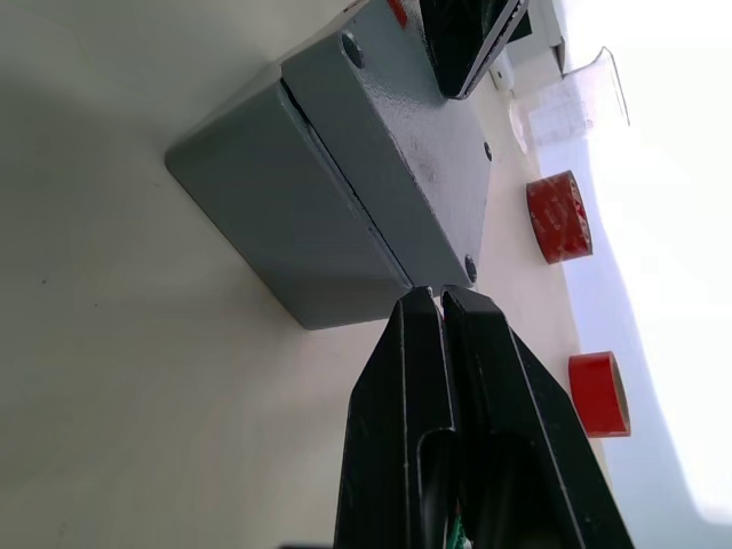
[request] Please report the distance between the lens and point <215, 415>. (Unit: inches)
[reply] roughly 4.3 in
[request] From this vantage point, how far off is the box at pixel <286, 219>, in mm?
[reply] roughly 110 mm
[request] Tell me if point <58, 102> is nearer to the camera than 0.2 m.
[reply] yes
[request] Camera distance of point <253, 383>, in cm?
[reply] roughly 12.0 cm
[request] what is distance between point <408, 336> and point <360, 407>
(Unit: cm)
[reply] roughly 1.5 cm
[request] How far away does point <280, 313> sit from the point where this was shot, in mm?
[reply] roughly 133 mm
